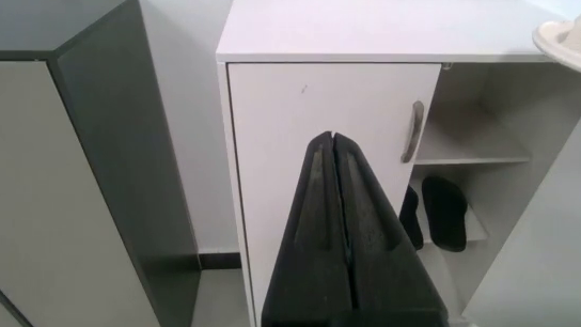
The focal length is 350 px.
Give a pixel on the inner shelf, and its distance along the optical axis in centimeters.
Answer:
(476,155), 59.9 centimeters

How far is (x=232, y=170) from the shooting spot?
510 millimetres

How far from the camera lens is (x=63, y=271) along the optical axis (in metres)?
0.65

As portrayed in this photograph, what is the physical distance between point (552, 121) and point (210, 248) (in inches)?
36.89

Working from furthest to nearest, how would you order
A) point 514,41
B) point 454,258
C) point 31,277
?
point 454,258 > point 31,277 > point 514,41

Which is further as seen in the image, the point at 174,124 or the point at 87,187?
the point at 174,124

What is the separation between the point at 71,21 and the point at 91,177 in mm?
221

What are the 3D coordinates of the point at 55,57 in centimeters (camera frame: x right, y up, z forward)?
(-27.4, 12.4, 41.4)

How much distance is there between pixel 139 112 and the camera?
2.139ft

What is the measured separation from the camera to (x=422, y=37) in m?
0.47

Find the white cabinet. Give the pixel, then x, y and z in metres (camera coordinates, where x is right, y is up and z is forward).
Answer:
(327, 27), at (0.053, 0.194, 0.491)

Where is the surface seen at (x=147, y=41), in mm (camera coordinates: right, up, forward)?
(-280, 242, 695)

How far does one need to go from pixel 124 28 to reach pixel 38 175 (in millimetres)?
270

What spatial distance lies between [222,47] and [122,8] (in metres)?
0.28

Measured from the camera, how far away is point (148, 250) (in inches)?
27.33

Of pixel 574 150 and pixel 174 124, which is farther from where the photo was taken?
pixel 174 124

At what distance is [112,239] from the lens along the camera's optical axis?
0.60 metres

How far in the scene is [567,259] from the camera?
1.953 ft

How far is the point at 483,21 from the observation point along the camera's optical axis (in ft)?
1.76

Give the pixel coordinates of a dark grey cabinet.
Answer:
(81, 123)
